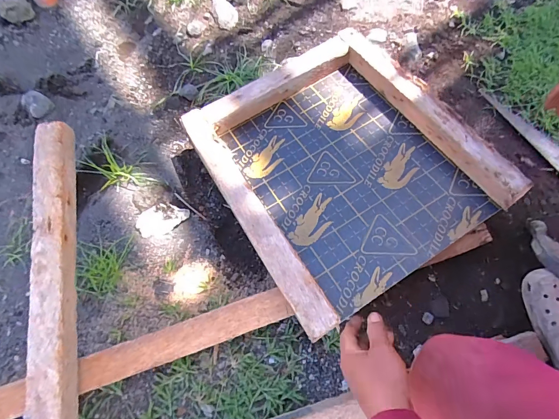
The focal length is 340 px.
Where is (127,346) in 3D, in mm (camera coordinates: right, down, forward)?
(-227, 204, 537)

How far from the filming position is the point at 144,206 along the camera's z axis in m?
0.709

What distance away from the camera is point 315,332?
0.482 m

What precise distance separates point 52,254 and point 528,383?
622 mm

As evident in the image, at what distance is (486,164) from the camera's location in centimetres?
56.0

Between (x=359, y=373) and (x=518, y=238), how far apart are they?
0.448 metres

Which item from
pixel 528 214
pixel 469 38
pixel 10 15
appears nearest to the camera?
pixel 528 214

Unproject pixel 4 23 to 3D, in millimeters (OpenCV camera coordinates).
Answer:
(-696, -473, 902)

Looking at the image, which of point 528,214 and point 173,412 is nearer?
point 173,412

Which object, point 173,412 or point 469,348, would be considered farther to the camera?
point 173,412

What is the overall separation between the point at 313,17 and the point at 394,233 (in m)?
0.641

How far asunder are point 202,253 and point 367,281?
0.319 meters

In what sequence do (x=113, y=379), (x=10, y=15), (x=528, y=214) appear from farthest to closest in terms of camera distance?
(x=10, y=15)
(x=528, y=214)
(x=113, y=379)

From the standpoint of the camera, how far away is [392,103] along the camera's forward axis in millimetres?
696

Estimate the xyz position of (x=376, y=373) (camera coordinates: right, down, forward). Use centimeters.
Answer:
(10.5, 17.6, 36.8)

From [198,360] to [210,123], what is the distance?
443mm

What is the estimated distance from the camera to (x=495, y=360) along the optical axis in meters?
0.392

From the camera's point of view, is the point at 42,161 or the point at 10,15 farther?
the point at 10,15

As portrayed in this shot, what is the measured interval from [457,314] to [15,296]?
0.776m

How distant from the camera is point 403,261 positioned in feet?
1.819

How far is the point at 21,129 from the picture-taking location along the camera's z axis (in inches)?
30.20

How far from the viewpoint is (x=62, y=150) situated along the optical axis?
56.2 cm

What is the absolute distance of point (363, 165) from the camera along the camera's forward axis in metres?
0.647
